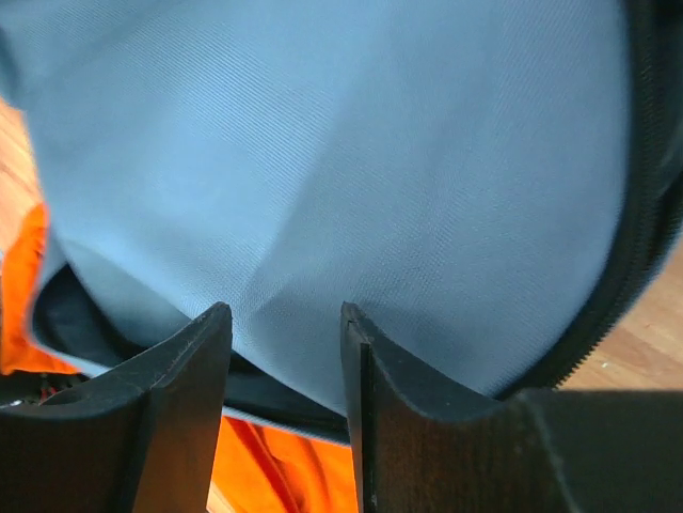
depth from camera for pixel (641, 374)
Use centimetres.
Depth: 20.2 centimeters.

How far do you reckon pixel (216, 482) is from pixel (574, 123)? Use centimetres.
That's roughly 30.5 centimeters.

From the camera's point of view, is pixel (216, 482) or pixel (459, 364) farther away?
Pixel (216, 482) sits farther back.

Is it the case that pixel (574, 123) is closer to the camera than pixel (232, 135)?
yep

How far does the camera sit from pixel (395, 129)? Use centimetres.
Maybe 14.2 centimeters.

